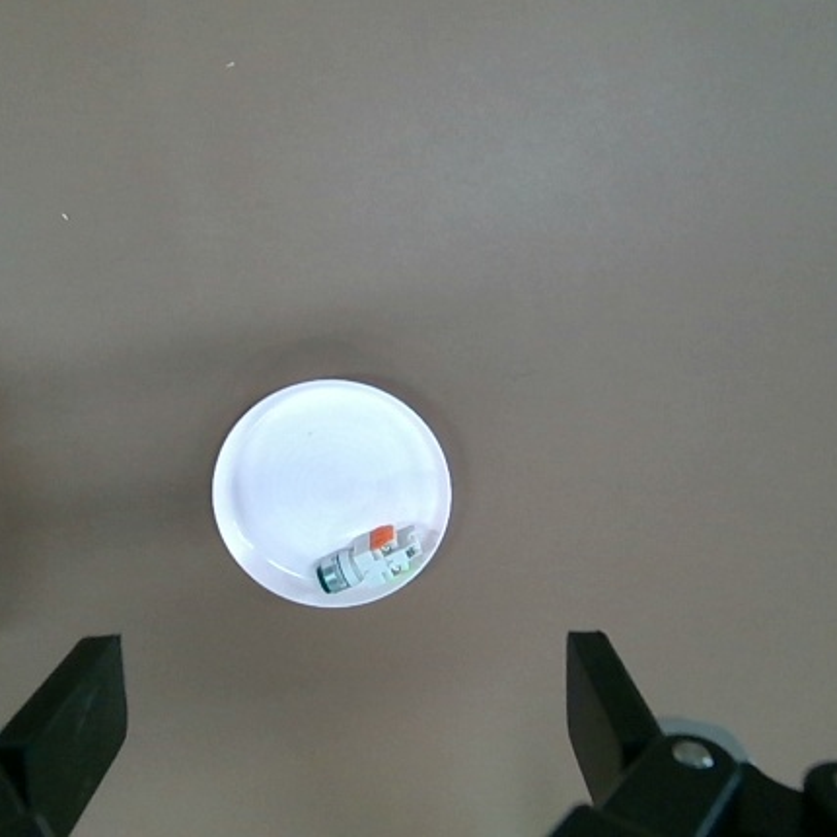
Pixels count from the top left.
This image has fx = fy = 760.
Along where the gripper points, the separation between its tips and the plate near (x=327, y=462) is 42.6cm.
To line the gripper up with the plate near (x=327, y=462), it needs to move 3.8cm left.
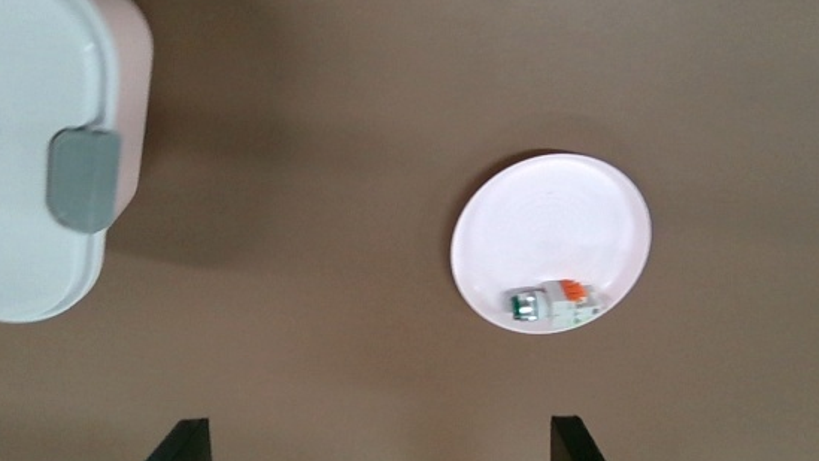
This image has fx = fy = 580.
Along where the gripper points, the separation between its tips and the plate near (x=560, y=215) is 37.7cm.
To line the gripper up with the plate near (x=560, y=215), it needs to move 14.5cm right.
